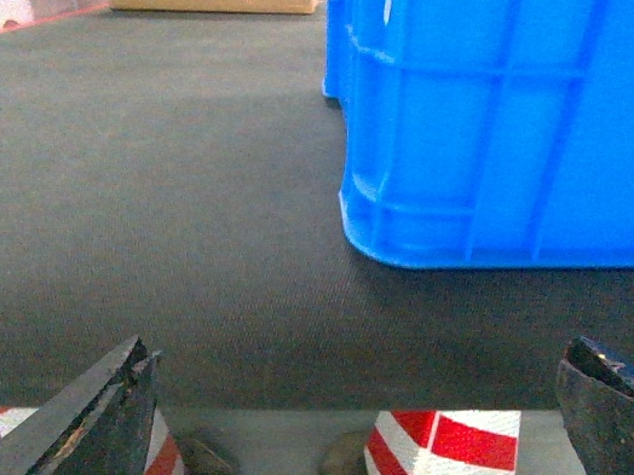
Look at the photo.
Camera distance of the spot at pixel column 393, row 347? ~20.4 centimeters
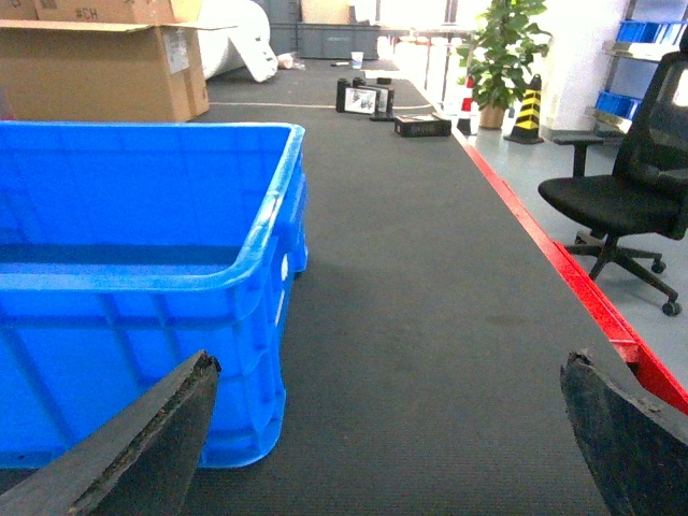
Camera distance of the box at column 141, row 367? ~25.9 centimeters
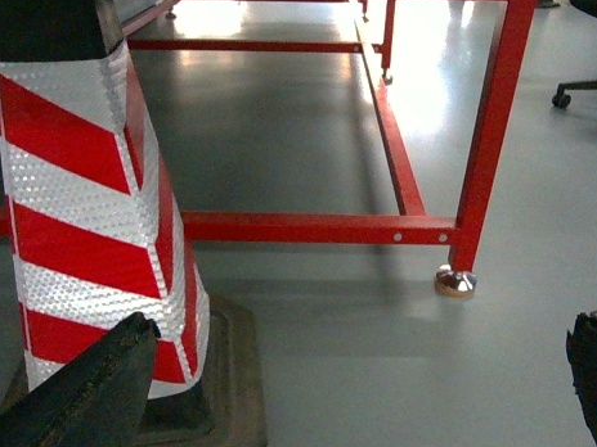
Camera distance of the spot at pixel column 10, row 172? ~51.4 centimeters
